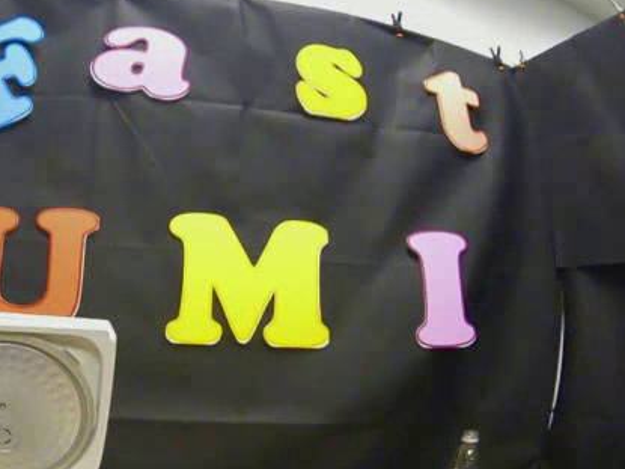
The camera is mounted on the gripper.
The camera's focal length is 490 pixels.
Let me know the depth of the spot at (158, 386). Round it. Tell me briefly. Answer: About 85 cm from the camera.
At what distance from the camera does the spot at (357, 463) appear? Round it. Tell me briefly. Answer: Around 97 cm.
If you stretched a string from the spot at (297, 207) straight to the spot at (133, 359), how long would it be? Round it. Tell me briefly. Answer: Estimated: 51 cm.
